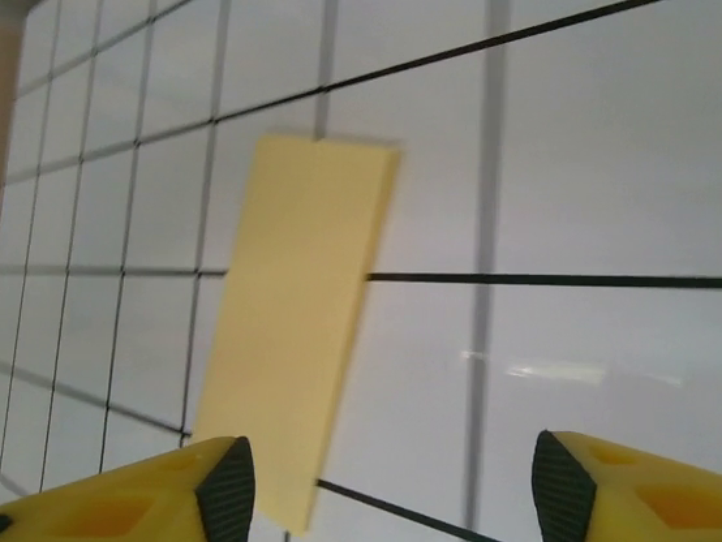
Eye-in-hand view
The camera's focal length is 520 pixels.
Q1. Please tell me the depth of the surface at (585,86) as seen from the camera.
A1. 18.6 cm

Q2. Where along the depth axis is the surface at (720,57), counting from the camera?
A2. 15.9 cm

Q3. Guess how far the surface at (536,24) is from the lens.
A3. 20.2 cm

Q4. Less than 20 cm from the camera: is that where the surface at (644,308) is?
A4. yes

